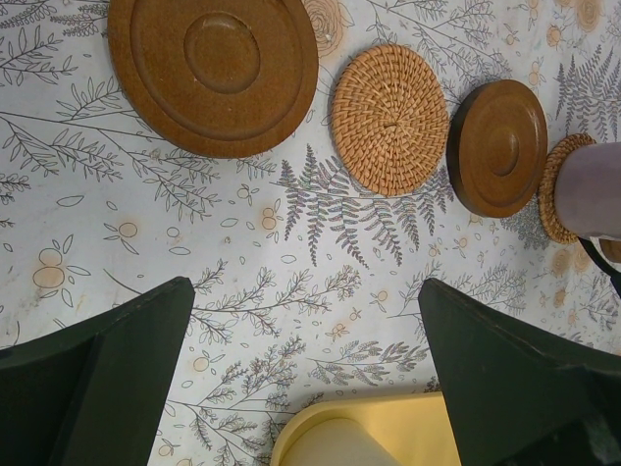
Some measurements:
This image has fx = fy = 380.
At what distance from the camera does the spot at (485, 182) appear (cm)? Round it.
about 30 cm

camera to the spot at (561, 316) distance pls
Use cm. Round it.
about 40 cm

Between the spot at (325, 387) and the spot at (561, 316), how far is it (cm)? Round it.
about 29 cm

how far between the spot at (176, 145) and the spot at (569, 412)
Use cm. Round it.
about 19 cm

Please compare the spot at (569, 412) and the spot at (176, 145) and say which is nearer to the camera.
the spot at (569, 412)

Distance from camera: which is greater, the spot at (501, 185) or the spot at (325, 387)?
the spot at (501, 185)

